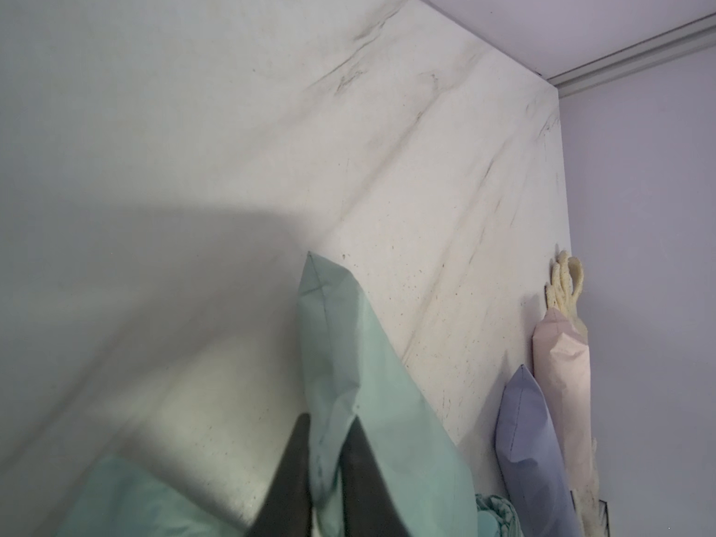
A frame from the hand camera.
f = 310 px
Horizontally in the frame, is the lilac fabric pouch near [527, 443] to the right or left of the hand?
A. left B. right
-> B
Right or left — which way should the gripper go to back away from the pastel pink pouch near [563, 380]?
A. left B. right
-> A
